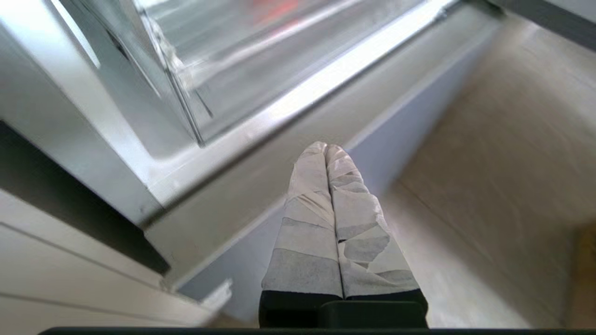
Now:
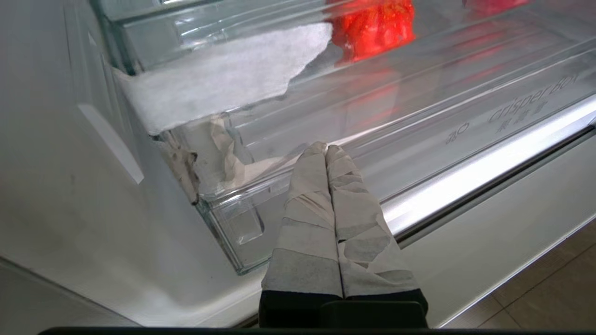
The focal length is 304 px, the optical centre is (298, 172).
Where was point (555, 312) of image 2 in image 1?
[454, 189]
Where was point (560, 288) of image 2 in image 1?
[457, 171]
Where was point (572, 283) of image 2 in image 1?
[464, 166]
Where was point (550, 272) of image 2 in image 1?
[450, 161]
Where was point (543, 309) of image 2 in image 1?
[446, 189]
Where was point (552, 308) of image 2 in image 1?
[452, 187]
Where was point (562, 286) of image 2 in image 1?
[458, 169]
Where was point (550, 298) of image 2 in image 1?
[450, 180]
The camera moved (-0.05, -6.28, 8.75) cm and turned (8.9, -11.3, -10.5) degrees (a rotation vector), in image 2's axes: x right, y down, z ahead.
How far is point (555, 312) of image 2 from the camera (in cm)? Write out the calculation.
Same point in image 1: (454, 189)
Lens distortion: small
Without the rotation = (454, 189) rotated by (-8.9, 11.3, 10.5) degrees = (534, 282)
Parallax in y = 282 - 312 = -30 px
Pixels from centre = 282 - 172 = 110 px
Depth = (focal length · move down - pixels from centre · move ahead) / parallax = (304 · (-6.28) - 110 · 8.75) / (-30) = (-1909.12 - 962.5) / (-30) = -2871.62 / (-30) = 95.7 cm
